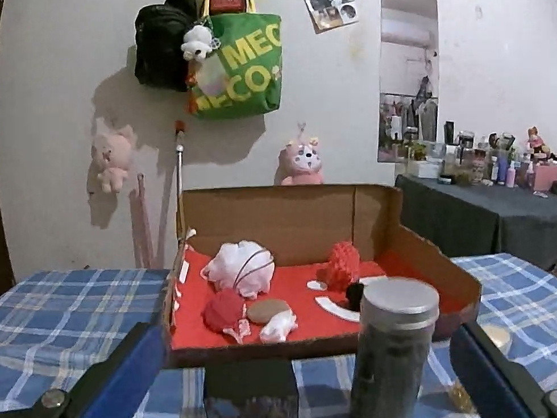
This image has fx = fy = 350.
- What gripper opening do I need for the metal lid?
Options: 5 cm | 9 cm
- 5 cm
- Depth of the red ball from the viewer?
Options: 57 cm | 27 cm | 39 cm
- 39 cm
